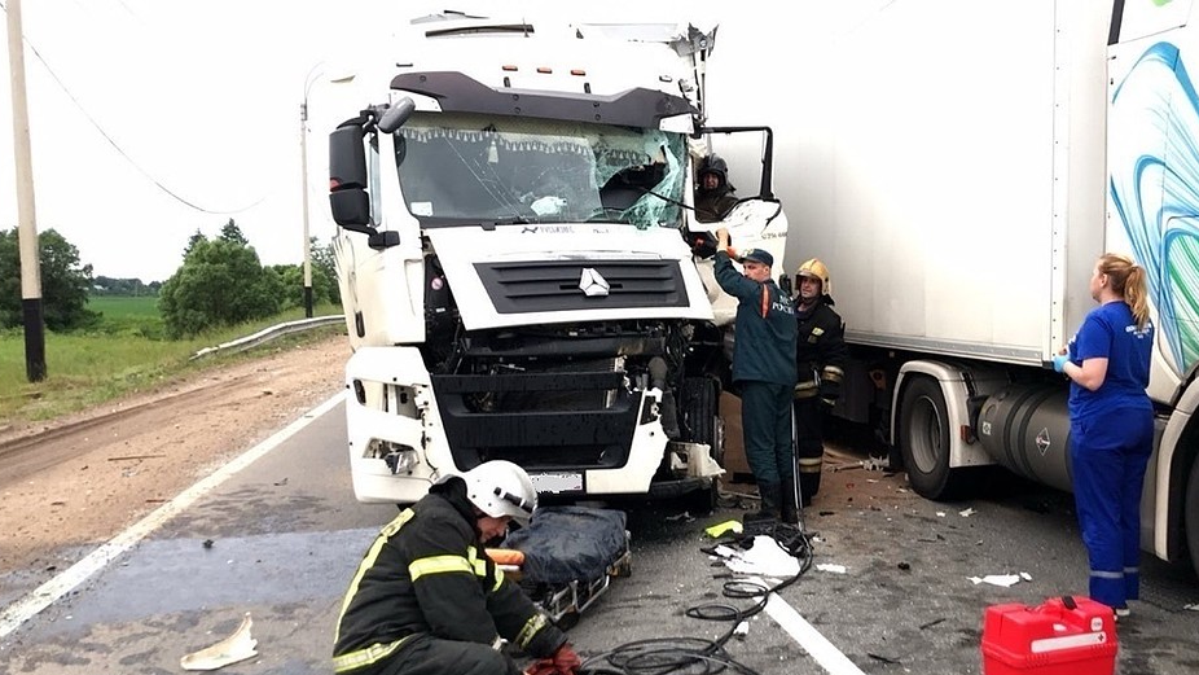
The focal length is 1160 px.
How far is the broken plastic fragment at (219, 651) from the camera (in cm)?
539.8
